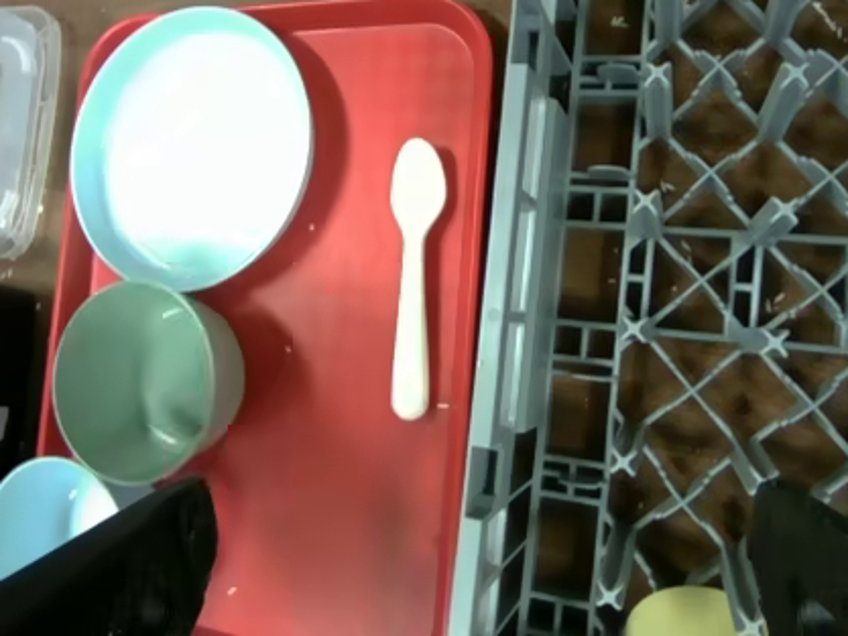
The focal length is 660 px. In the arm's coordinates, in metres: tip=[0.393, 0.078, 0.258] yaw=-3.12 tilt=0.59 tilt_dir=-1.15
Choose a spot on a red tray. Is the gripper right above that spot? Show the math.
Red tray: at (332, 476)
Spot straight below the gripper: (608, 388)
Offset right in the picture ≈ -0.161 m
Offset up in the picture ≈ -0.057 m
Picture right, in the arm's axes = (cos(yaw), sin(yaw)) = (cos(-3.12), sin(-3.12)) = (-1.000, -0.022)
Picture up, in the arm's axes = (-sin(yaw), cos(yaw)) = (0.022, -1.000)
Move = offset right × picture right + offset up × picture up = -0.161 × (-1.000, -0.022) + (-0.057) × (0.022, -1.000) = (0.160, 0.061) m
Goal = tip + move = (0.393, 0.078) + (0.160, 0.061) = (0.553, 0.139) m
Length of the move = √(0.160² + 0.061²) = 0.171 m
Lined up (within 0.02 m)? 0.171 ≥ 0.02, so no
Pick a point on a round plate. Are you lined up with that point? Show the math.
Round plate: at (192, 137)
Spot straight below the gripper: (608, 388)
Offset right in the picture ≈ -0.270 m
Offset up in the picture ≈ 0.156 m
Picture right, in the arm's axes = (cos(yaw), sin(yaw)) = (cos(-3.12), sin(-3.12)) = (-1.000, -0.022)
Picture up, in the arm's axes = (-sin(yaw), cos(yaw)) = (0.022, -1.000)
Move = offset right × picture right + offset up × picture up = -0.270 × (-1.000, -0.022) + 0.156 × (0.022, -1.000) = (0.273, -0.150) m
Goal = tip + move = (0.393, 0.078) + (0.273, -0.150) = (0.666, -0.072) m
Length of the move = √(0.273² + (-0.150)²) = 0.311 m
Lined up (within 0.02 m)? 0.311 ≥ 0.02, so no
